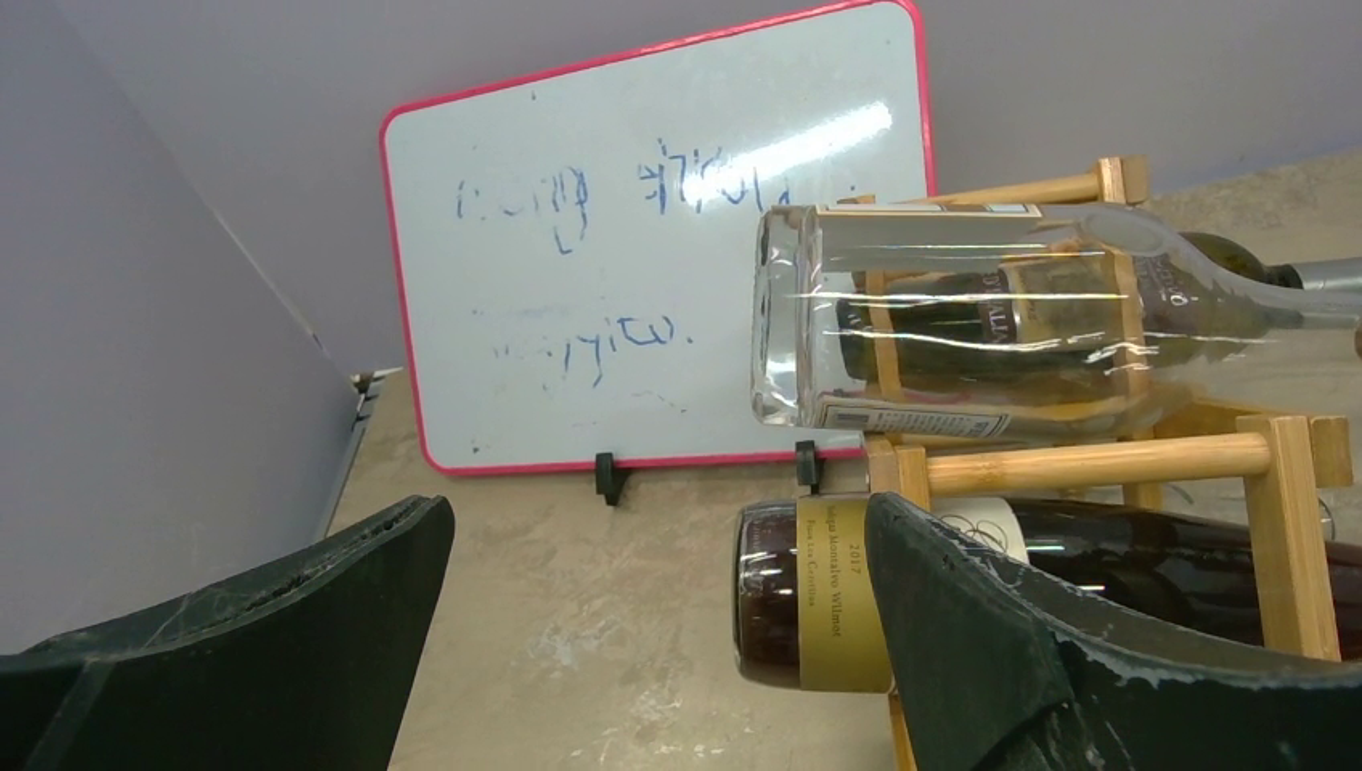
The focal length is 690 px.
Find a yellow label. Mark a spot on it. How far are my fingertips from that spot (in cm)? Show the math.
Where the fingertips would meet: pixel (654, 509), depth ~ 14.8 cm
Yellow label: pixel (844, 654), depth ~ 24.4 cm
Forward = object depth - fingertip depth = 24.4 - 14.8 = 9.6 cm
Right of the fingertips ~ 6.2 cm
Down from the fingertips ~ 6.8 cm
Straight-line distance = sqrt(forward**2 + right**2 + down**2) = sqrt(9.6**2 + 6.2**2 + 6.8**2) = 13.3 cm
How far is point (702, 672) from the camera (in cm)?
42.5
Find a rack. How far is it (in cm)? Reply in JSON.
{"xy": [1223, 440], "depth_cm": 19.7}
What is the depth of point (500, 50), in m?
0.53
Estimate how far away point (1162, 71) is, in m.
0.57
